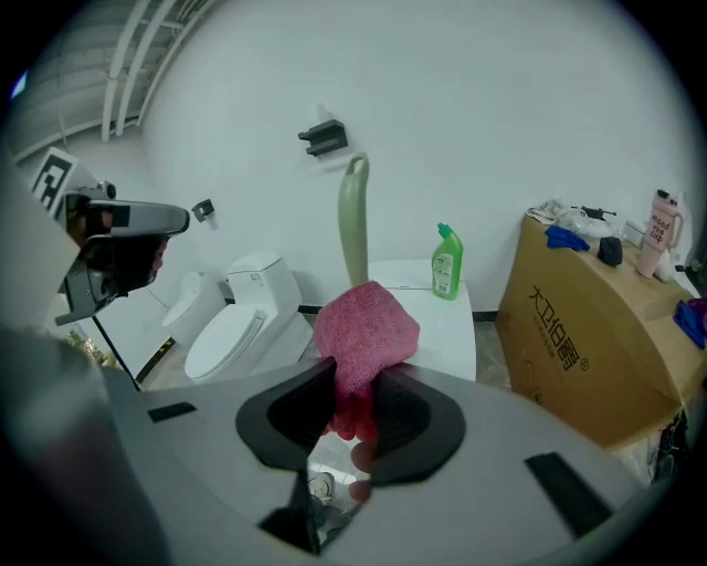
* **measured depth of the white toilet lid located at (449, 326):** 0.390 m
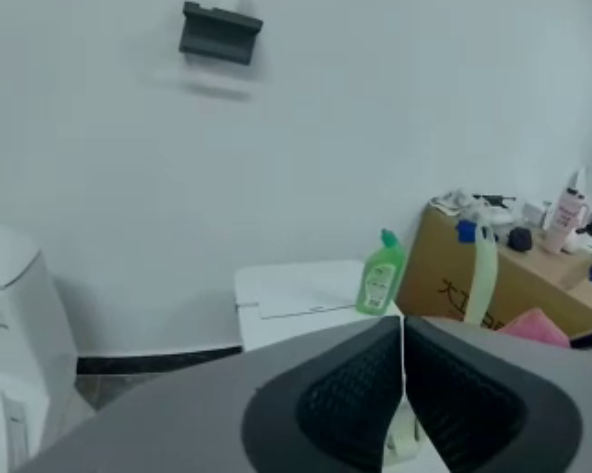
* **measured depth of the point at (278, 373):** 0.080 m
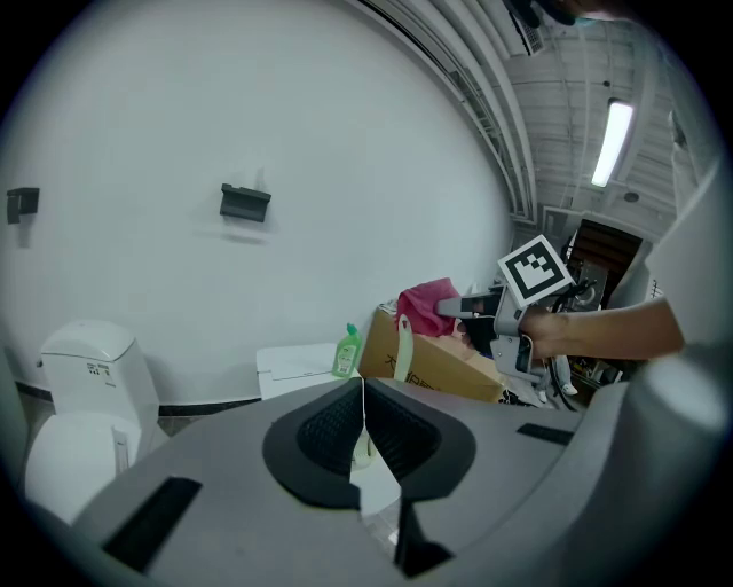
* **measured depth of the point at (359, 303):** 0.959 m
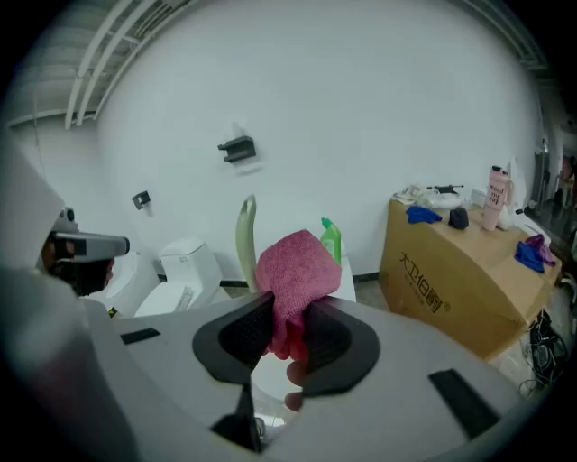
* **measured depth of the cloth located at (297, 270):** 0.099 m
